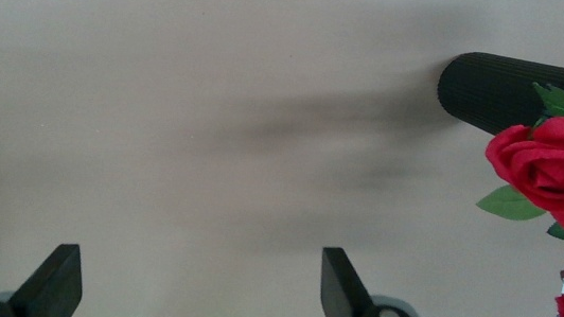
How far is it from the fingertips to the red rose at (529, 162)? Something like 196 millimeters.
